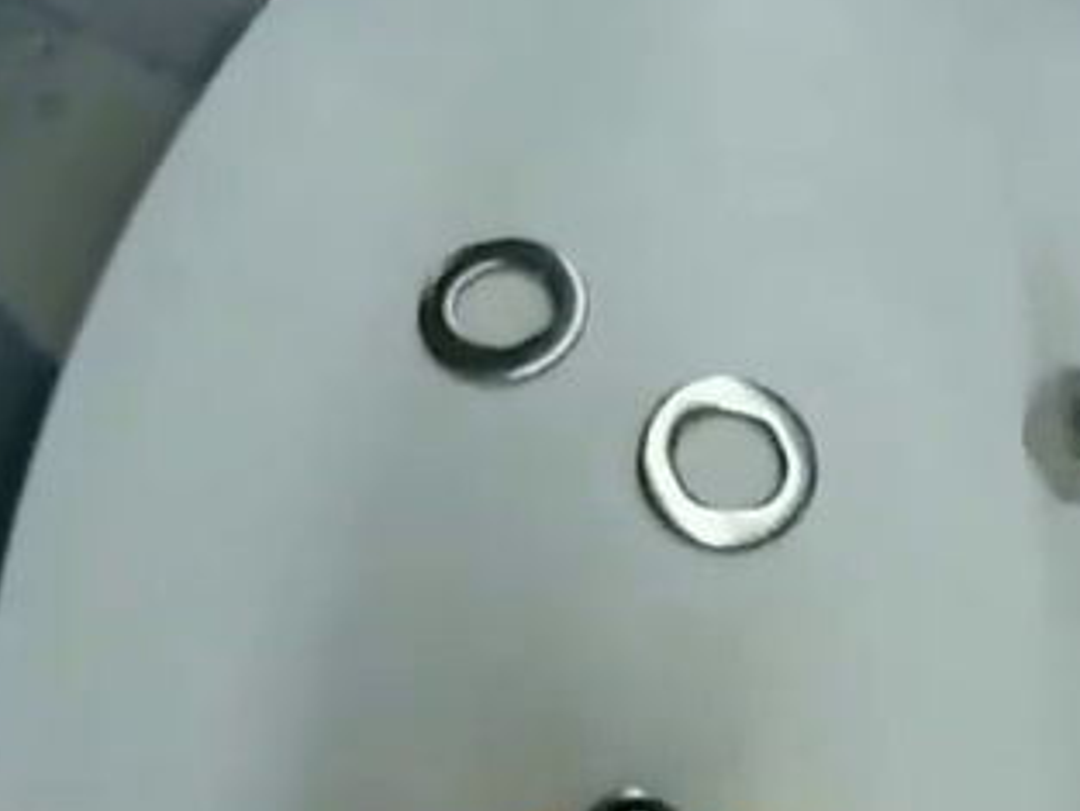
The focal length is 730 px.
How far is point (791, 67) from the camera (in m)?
0.179
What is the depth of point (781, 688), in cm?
13.0
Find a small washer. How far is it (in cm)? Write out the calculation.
Location: (460, 357)
Edge pixels: (419, 310), (584, 310)
Apparent span = 584 − 419 = 165 px
True span ≈ 3.6 cm
Depth = focal length × true span ÷ apparent span = 730 × 3.6 ÷ 165 = 15.9 cm
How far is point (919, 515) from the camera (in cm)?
14.0
